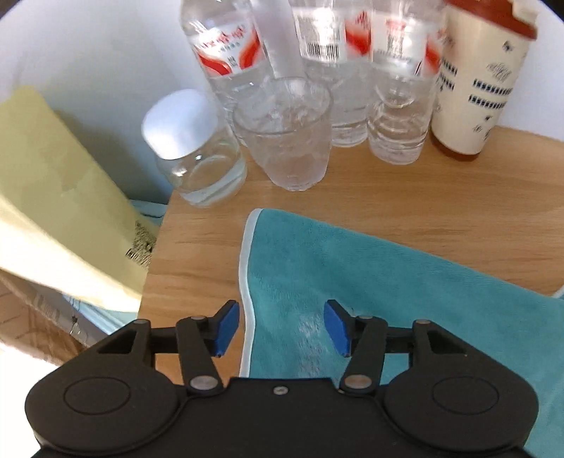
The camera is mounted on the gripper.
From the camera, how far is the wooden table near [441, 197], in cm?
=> 24
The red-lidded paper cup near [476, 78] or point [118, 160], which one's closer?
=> red-lidded paper cup near [476, 78]
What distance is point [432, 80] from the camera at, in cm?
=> 16
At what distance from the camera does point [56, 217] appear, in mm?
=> 180
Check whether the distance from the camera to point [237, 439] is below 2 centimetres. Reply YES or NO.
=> NO.
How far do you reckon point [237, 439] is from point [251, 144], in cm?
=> 21
